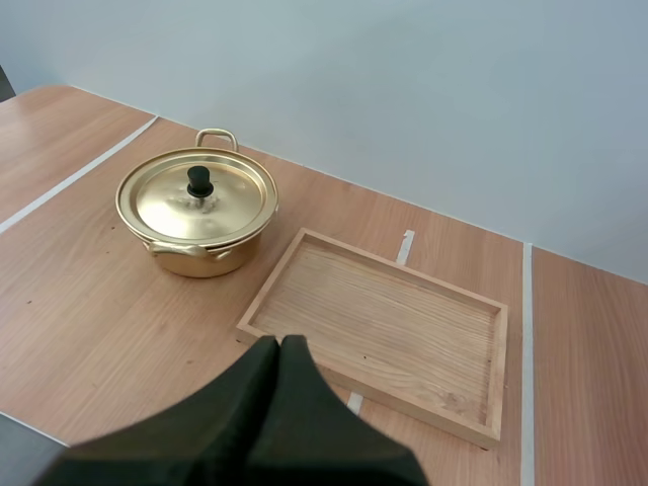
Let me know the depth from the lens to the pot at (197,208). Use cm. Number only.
41.2
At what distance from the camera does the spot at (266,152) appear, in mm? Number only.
619
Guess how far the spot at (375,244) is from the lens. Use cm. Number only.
51.7
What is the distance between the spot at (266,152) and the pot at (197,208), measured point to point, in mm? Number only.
237
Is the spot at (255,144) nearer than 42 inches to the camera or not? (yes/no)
Yes.
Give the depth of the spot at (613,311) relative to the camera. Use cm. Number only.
49.4
